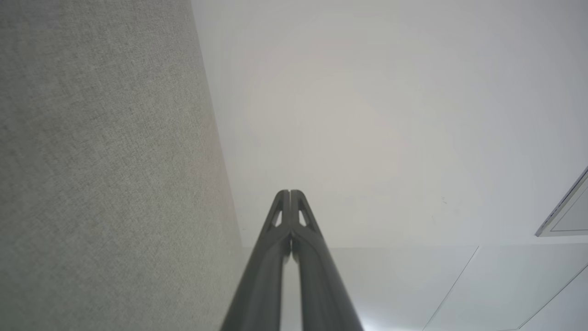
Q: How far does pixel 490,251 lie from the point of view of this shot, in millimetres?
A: 558 millimetres
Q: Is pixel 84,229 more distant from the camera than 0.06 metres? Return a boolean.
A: True
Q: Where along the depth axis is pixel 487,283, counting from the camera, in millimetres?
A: 569 millimetres
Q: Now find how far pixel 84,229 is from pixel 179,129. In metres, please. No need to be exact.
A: 0.14 metres
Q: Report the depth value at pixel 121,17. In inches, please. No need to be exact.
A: 7 inches
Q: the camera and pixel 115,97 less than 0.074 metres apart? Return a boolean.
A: False
